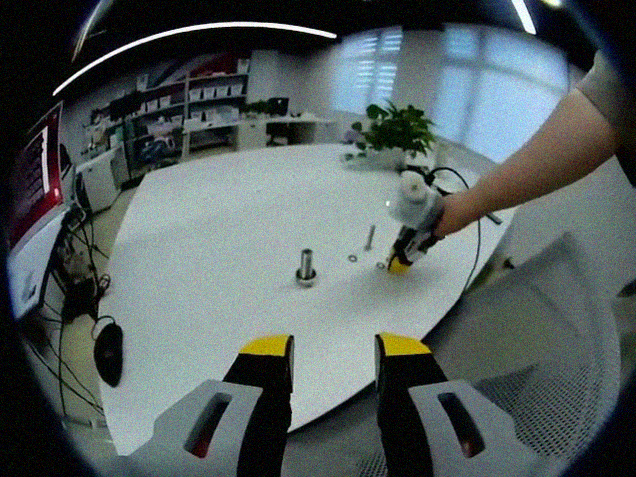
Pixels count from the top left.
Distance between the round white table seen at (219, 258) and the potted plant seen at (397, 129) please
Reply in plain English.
The direct distance between the round white table seen at (219, 258) and the potted plant seen at (397, 129) works out to 89cm.
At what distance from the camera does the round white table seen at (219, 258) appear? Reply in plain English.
The camera depth at the round white table seen at (219, 258) is 38cm.
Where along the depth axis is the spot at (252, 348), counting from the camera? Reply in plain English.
The estimated depth of the spot at (252, 348) from the camera is 9cm.
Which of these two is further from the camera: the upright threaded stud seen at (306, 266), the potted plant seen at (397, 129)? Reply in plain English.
In this photo, of the upright threaded stud seen at (306, 266) and the potted plant seen at (397, 129), the more distant one is the potted plant.
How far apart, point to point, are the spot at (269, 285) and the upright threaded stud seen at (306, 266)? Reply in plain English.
The vector from the spot at (269, 285) to the upright threaded stud seen at (306, 266) has a length of 8cm.
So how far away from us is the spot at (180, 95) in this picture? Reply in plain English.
The distance from the camera to the spot at (180, 95) is 298cm.
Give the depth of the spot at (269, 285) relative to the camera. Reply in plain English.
From the viewpoint of this photo, the spot at (269, 285) is 35cm away.
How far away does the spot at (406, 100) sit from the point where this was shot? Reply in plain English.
Measured from the camera, the spot at (406, 100) is 235cm away.
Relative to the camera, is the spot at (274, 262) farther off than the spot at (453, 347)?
Yes.
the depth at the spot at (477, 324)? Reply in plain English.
The depth of the spot at (477, 324) is 30cm.
